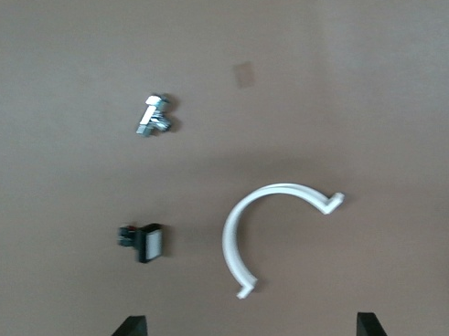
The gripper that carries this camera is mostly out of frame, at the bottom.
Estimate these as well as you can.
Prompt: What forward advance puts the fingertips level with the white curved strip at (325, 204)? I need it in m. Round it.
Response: 0.28 m

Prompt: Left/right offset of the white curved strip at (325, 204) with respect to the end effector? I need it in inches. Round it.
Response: right: 3 in

